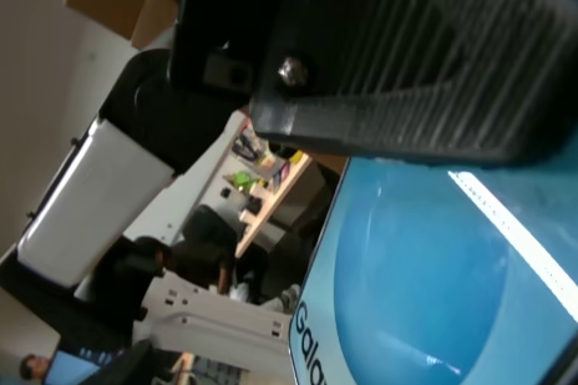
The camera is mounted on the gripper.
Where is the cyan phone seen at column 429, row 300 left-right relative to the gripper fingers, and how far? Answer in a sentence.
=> With respect to the gripper tips, the lateral displacement of the cyan phone seen at column 429, row 300 is 2.2 centimetres right.
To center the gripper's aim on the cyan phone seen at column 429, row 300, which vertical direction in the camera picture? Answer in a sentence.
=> The gripper, to aim squarely at the cyan phone seen at column 429, row 300, must move in the image up.
